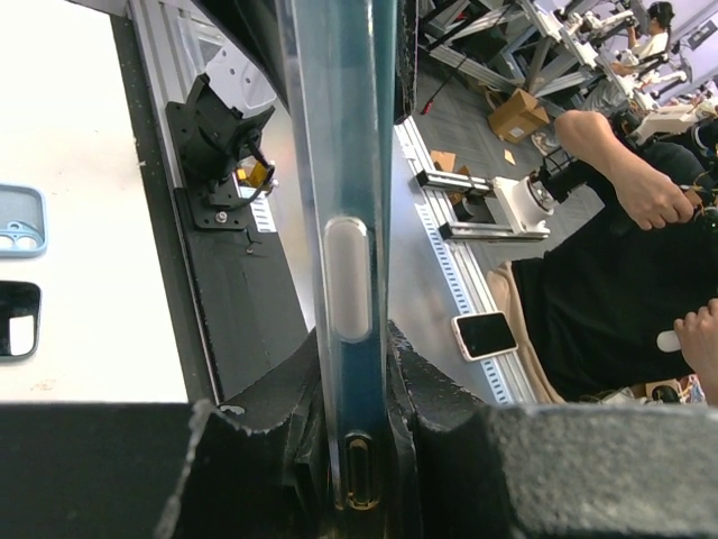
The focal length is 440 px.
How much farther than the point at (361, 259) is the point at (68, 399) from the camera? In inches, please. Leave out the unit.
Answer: 12.2
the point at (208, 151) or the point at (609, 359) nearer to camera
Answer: point at (208, 151)
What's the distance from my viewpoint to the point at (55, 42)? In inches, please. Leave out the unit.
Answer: 20.0
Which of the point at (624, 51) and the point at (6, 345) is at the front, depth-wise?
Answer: point at (6, 345)
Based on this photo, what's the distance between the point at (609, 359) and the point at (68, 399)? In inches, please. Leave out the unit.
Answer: 33.3
